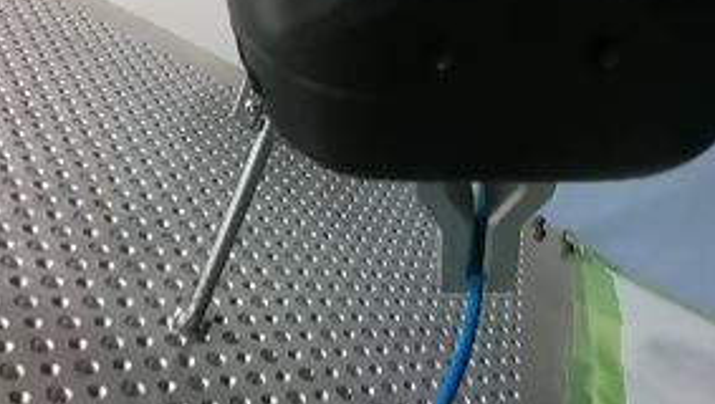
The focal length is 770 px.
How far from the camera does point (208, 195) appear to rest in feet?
1.605

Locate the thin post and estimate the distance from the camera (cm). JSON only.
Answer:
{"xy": [228, 225], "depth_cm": 34.5}

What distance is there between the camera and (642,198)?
94.3 cm

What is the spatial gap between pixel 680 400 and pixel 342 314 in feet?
0.862

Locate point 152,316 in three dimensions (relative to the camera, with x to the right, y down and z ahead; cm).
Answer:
(-9.4, 5.3, 35.9)

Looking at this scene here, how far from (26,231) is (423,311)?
0.223 metres

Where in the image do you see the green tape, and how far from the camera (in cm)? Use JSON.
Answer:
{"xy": [592, 337], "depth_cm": 54.1}

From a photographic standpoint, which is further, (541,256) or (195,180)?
(541,256)

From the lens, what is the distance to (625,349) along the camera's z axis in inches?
21.47

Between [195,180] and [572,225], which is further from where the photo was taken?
[572,225]

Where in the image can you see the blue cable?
(453, 382)

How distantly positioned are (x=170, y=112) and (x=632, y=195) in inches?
23.88

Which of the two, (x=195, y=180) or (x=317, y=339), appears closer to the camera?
(x=317, y=339)

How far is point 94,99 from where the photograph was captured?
544 millimetres

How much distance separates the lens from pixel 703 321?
0.688 meters

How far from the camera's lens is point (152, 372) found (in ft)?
1.074

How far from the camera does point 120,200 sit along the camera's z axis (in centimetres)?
43.8

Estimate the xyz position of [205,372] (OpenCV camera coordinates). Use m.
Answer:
(-0.067, 0.075, 0.340)

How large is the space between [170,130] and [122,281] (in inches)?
7.81

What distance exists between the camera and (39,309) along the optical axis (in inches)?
13.15
